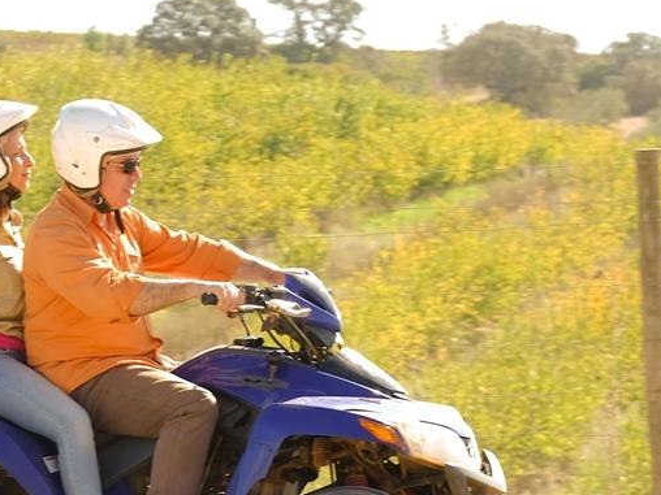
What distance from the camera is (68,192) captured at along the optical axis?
14.7 metres

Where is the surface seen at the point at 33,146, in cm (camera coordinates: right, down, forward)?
(-355, -121, 4584)

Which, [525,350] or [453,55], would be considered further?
[453,55]

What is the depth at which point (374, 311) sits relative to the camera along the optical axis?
1111 inches

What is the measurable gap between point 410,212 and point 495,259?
5903 mm

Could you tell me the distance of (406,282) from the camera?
98.1ft

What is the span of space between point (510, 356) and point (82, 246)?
11.2 metres

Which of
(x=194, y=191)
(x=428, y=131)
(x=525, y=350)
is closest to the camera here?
(x=525, y=350)

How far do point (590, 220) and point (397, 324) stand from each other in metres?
4.14

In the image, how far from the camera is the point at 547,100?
75.4 meters

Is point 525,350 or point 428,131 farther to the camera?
point 428,131

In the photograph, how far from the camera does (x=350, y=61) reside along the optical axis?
75.2m

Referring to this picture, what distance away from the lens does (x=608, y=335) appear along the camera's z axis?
2509 centimetres

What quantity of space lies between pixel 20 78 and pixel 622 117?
18.3 meters

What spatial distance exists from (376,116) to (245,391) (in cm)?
4014

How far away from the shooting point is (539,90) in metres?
75.9

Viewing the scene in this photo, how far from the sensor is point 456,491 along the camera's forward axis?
564 inches

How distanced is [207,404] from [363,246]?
62.3 feet

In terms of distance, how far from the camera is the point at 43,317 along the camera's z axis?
15048mm

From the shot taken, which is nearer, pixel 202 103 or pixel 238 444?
pixel 238 444

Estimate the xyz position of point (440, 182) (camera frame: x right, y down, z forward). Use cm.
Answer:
(133, -79, 4681)

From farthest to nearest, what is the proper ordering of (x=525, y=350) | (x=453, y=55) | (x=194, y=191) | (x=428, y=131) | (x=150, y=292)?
(x=453, y=55) > (x=428, y=131) > (x=194, y=191) > (x=525, y=350) > (x=150, y=292)

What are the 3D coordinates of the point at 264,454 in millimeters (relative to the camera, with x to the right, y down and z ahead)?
(-245, 772, 14339)
